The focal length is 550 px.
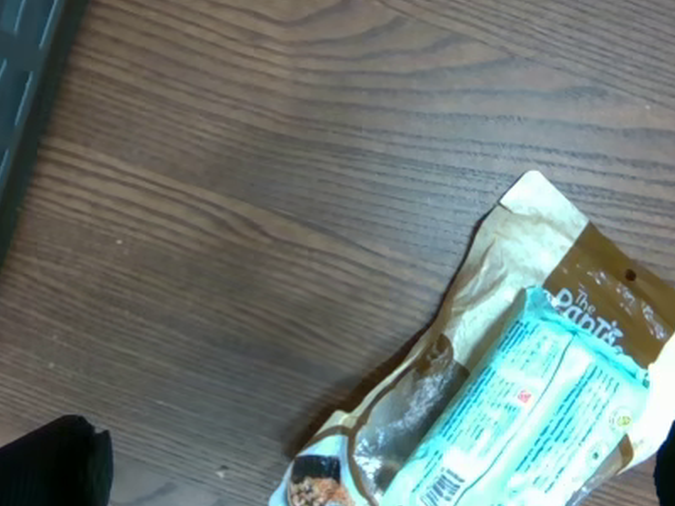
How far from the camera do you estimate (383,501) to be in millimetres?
262

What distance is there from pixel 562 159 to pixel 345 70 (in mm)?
127

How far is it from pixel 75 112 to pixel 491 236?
23.1 cm

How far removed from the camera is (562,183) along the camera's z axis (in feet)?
0.962

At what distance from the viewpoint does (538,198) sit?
0.291 meters

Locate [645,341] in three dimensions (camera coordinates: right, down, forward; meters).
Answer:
(0.158, 0.045, 0.272)

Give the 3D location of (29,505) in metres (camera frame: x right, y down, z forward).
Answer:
(-0.043, 0.036, 0.079)

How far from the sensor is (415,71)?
29.2 centimetres

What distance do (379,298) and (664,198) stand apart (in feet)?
0.543

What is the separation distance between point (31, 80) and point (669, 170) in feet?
1.059

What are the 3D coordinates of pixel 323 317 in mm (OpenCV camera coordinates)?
(-7, 35, 302)

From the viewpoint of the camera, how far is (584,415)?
24.5 cm

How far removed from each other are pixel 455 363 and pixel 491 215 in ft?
0.269

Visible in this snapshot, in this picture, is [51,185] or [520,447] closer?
[520,447]

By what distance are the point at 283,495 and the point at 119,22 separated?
10.32 inches

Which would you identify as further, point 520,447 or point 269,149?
point 269,149

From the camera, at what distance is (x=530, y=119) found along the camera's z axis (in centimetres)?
29.2

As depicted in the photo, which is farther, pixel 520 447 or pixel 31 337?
pixel 31 337

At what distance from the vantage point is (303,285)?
30.1 centimetres

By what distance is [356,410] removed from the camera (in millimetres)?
290

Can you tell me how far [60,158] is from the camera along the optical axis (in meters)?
0.302
